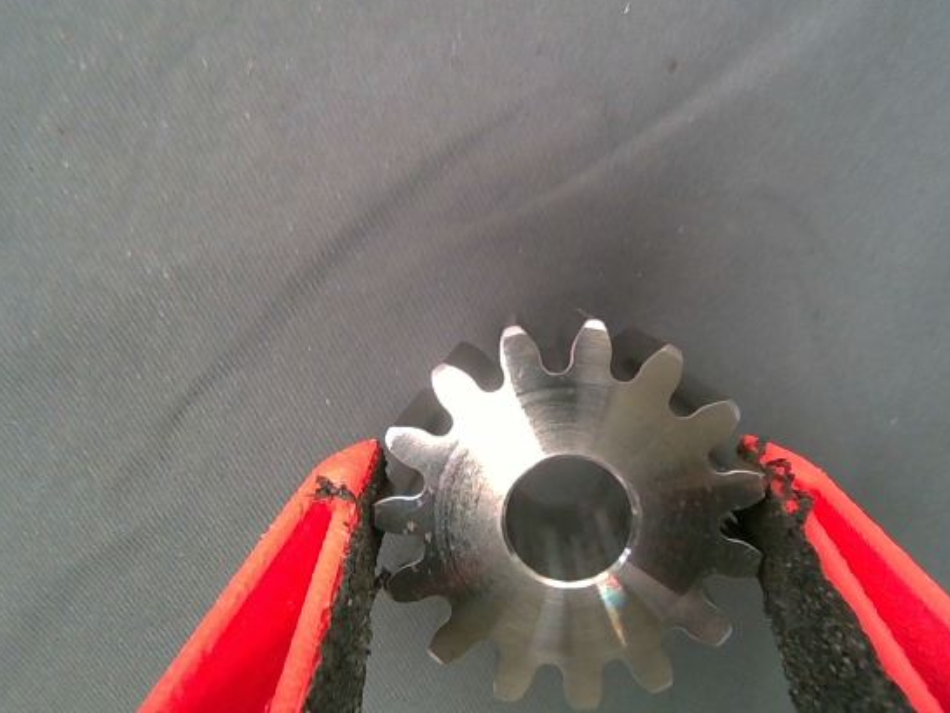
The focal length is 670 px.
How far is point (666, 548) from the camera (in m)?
0.080
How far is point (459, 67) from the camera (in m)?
0.125
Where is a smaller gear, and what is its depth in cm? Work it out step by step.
Location: (567, 525)
Endpoints: (552, 664), (594, 320)
Size in pixels = sqrt((594 - 552)^2 + (664 - 320)^2) = 347 px
Physical size ≈ 4.3 cm
Distance from the camera = focal length * physical size / size in pixels = 670 * 4.3 / 347 = 8.3 cm
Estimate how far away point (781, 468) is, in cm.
7.9
